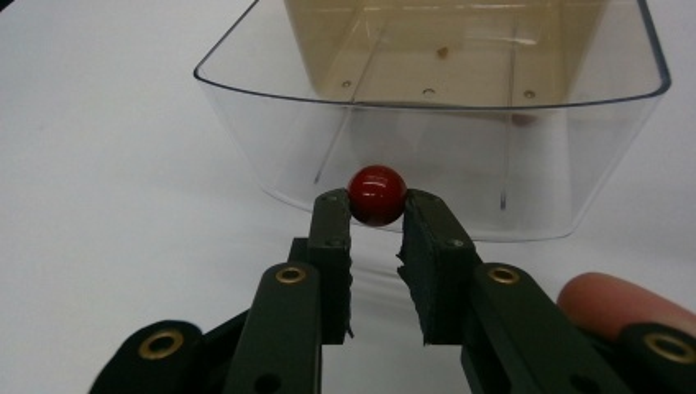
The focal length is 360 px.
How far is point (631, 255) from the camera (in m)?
0.137
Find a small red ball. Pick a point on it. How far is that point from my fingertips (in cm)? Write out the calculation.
Where the fingertips would meet: pixel (375, 217), depth ≈ 11.2 cm
Small red ball: pixel (375, 184), depth ≈ 10.3 cm
Ahead = object depth − fingertip depth = 10.3 − 11.2 = -0.9 cm
Right of the fingertips ≈ -0.1 cm
Down from the fingertips ≈ -1.0 cm
Distance = √(ahead² + right² + down²) = √((-0.9)² + (-0.1)² + (-1.0)²) = 1.3 cm
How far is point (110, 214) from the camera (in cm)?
20.3
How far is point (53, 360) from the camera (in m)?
0.158
